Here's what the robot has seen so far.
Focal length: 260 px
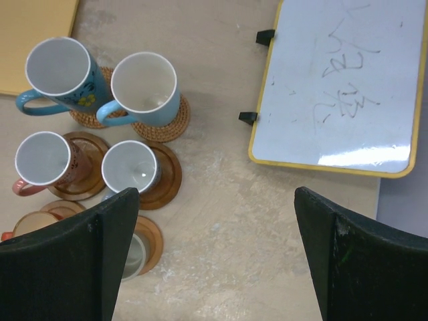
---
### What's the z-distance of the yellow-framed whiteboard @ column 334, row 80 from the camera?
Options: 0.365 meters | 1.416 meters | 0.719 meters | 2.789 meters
0.365 meters

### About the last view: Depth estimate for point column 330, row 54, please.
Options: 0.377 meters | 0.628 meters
0.377 meters

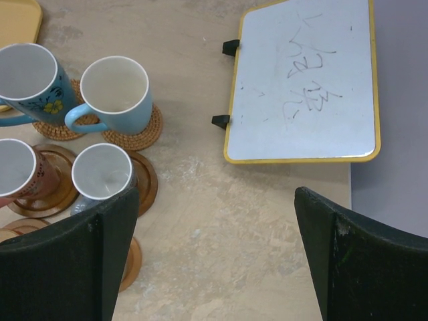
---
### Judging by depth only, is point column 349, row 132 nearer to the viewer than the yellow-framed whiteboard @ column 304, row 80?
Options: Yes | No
Yes

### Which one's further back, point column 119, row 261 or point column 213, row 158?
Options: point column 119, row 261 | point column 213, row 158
point column 213, row 158

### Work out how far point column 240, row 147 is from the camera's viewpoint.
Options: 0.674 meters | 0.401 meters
0.401 meters

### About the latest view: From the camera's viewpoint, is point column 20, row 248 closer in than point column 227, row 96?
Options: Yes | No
Yes

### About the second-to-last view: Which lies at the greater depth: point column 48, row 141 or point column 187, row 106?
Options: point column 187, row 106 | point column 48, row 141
point column 187, row 106

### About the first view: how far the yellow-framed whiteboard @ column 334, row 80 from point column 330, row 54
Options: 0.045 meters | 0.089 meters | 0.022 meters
0.045 meters

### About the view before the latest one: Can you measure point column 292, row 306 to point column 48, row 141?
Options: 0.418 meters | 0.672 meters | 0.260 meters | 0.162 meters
0.418 meters

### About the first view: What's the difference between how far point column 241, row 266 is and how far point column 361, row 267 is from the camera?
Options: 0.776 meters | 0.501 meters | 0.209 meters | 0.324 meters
0.324 meters

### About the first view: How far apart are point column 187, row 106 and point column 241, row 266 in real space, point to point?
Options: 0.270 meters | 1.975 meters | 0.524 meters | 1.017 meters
0.270 meters

